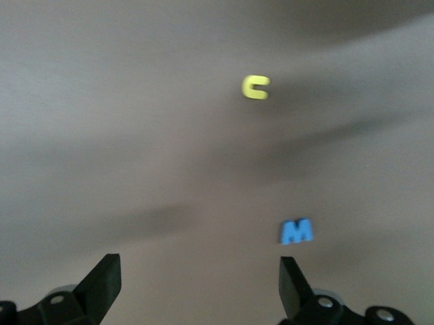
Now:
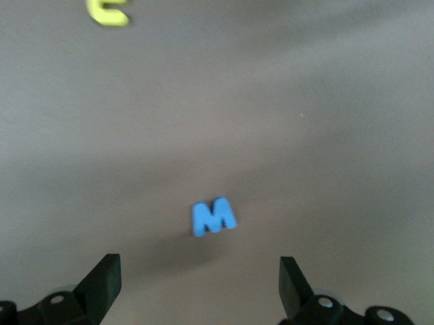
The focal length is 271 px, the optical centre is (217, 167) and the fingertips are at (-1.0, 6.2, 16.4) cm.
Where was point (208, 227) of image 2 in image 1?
[292, 238]
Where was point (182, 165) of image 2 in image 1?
[281, 194]
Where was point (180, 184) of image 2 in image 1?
[278, 206]
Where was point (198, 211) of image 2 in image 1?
[287, 227]
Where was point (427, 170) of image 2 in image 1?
out of view
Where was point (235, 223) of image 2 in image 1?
[312, 237]
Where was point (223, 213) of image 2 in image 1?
[304, 230]
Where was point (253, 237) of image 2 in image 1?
[322, 248]
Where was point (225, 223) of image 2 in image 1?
[305, 236]
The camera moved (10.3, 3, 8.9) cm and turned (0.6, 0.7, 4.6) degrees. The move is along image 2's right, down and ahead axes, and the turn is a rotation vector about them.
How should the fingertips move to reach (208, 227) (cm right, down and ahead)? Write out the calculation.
In image 1: (292, 238)
Lens distortion: small
Without the rotation = (292, 238) rotated by (-0.6, -0.7, -4.6) degrees = (294, 235)
Parallax in x = 294 - 208 = 86 px
Pixels from centre = 294 - 217 = 77 px
Depth = (focal length × move right - pixels from centre × move ahead) / parallax = (271 × 10.3 - 77 × 8.9) / 86 = (2791.3 - 685.3) / 86 = 2106 / 86 = 24.5 cm
Right of the camera = (x - centre x) × depth / focal length = (208 - 217) × 24.5 / 271 = -0.8 cm
Down from the camera = (y - centre y) × depth / focal length = (227 - 167) × 24.5 / 271 = 5.4 cm
Offset = (right, down, depth) - fingertips = (-0.8, 5.4, 24.5) - (-1.0, 6.2, 16.4) = (0.2, -0.8, 8.1) cm
Between the fingers? no
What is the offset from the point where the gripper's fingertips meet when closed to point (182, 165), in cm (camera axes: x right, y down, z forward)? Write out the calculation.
In image 1: (281, 194)
Lens distortion: small
Without the rotation = (281, 194) rotated by (-0.6, -0.7, -4.6) degrees = (280, 192)
Parallax in x = 280 - 182 = 98 px
Pixels from centre = 280 - 217 = 63 px
Depth = (focal length × move right - pixels from centre × move ahead) / parallax = (271 × 10.3 - 63 × 8.9) / 98 = (2791.3 - 560.7) / 98 = 2230.6 / 98 = 22.8 cm
Right of the camera = (x - centre x) × depth / focal length = (182 - 217) × 22.8 / 271 = -2.9 cm
Down from the camera = (y - centre y) × depth / focal length = (165 - 167) × 22.8 / 271 = -0.2 cm
Offset = (right, down, depth) - fingertips = (-2.9, -0.2, 22.8) - (-1.0, 6.2, 16.4) = (-1.9, -6.4, 6.4) cm
Between the fingers? no
